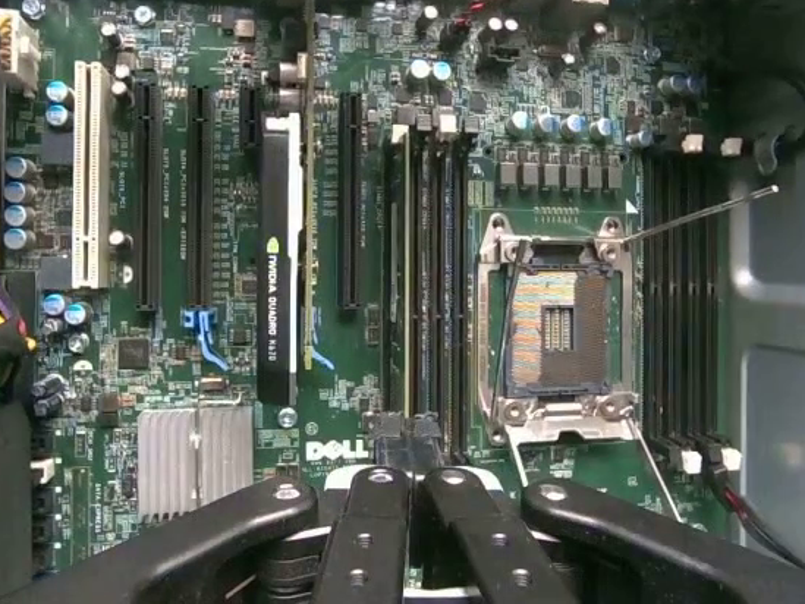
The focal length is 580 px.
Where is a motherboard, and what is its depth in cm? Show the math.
Pixel: (232, 222)
Endpoints: (37, 282), (645, 292)
Size in the image = √((645 − 37)² + (292 − 282)²) = 608 px
Physical size ≈ 26.1 cm
Distance from the camera = focal length × physical size ÷ size in the image = 580 × 26.1 ÷ 608 = 24.9 cm
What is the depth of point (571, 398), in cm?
25.9
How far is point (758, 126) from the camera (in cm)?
26.4
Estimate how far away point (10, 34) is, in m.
0.202
